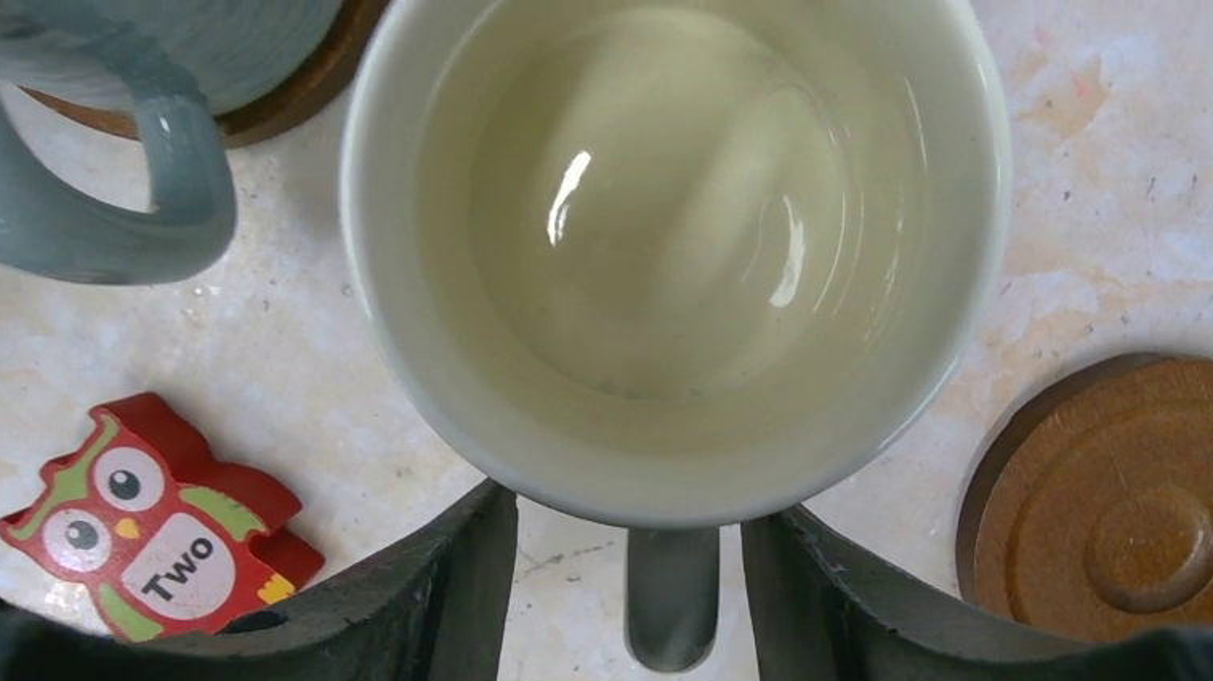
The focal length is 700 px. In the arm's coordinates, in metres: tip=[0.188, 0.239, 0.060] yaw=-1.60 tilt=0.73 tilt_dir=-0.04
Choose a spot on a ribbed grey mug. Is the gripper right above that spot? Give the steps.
Ribbed grey mug: at (164, 60)
Spot straight below the gripper: (629, 484)
Error right in the picture ≈ -0.092 m
Error up in the picture ≈ 0.086 m
Picture right, in the arm's axes = (cos(yaw), sin(yaw)) = (cos(-1.60), sin(-1.60)) = (-0.029, -1.000)
Picture up, in the arm's axes = (-sin(yaw), cos(yaw)) = (1.000, -0.029)
Move = error right × picture right + error up × picture up = -0.092 × (-0.029, -1.000) + 0.086 × (1.000, -0.029) = (0.089, 0.090) m
Target = tip + move = (0.188, 0.239) + (0.089, 0.090) = (0.277, 0.329) m
Length of the move = √(0.089² + 0.090²) = 0.127 m
Lined up (within 0.02 m)? 0.127 ≥ 0.02, so no
